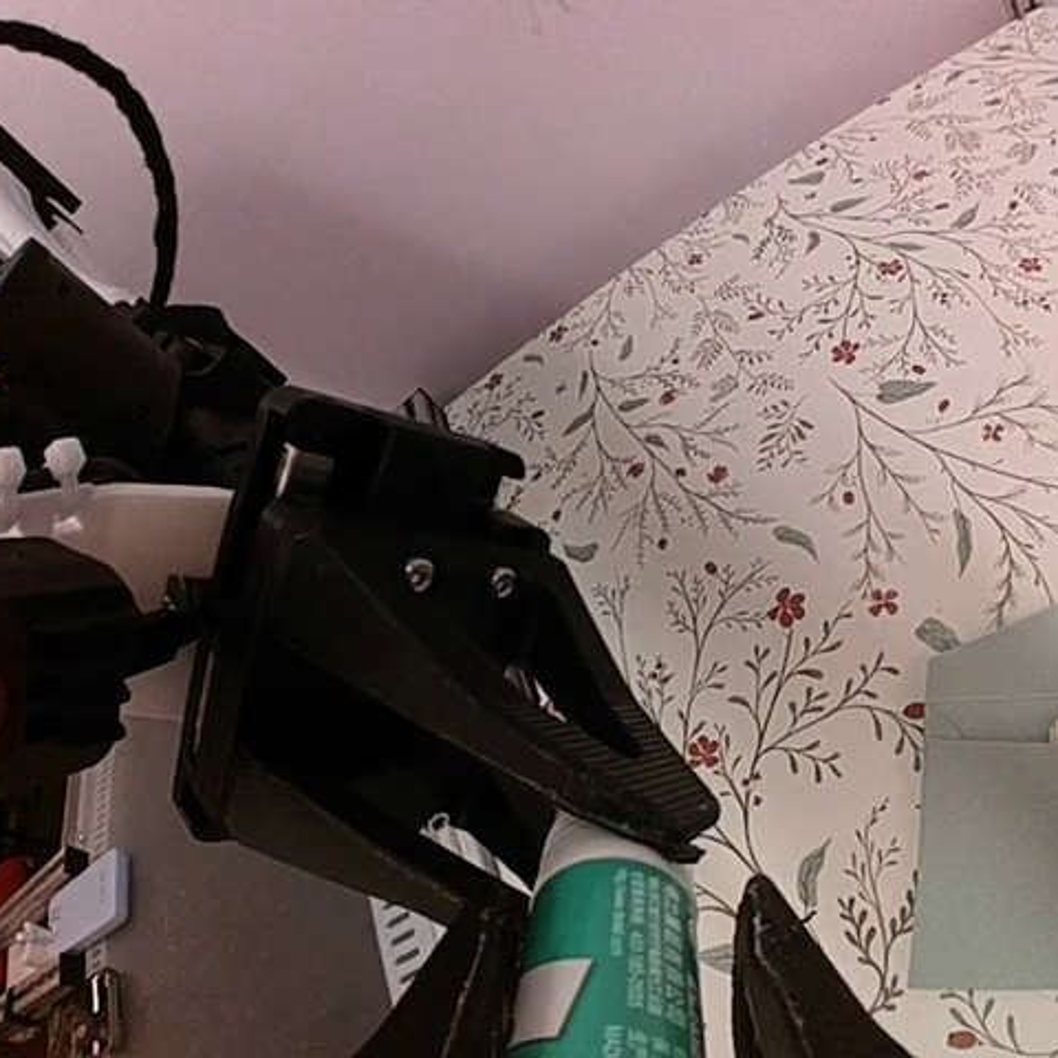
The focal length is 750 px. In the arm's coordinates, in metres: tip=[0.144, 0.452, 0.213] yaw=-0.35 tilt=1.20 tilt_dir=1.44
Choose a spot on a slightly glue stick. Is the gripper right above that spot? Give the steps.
Slightly glue stick: at (611, 979)
Spot straight below the gripper: (620, 908)
Offset right in the image ≈ 0.009 m
Offset up in the image ≈ -0.013 m
Image right, in the arm's axes = (cos(yaw), sin(yaw)) = (cos(-0.35), sin(-0.35)) = (0.939, -0.343)
Image up, in the arm's axes = (-sin(yaw), cos(yaw)) = (0.343, 0.939)
Move = offset right × image right + offset up × image up = 0.009 × (0.939, -0.343) + (-0.013) × (0.343, 0.939) = (0.004, -0.015) m
New position = tip + move = (0.144, 0.452) + (0.004, -0.015) = (0.148, 0.437) m
Length of the move = √(0.004² + (-0.015)²) = 0.016 m
Lined up (within 0.02 m)? 0.016 < 0.02, so yes
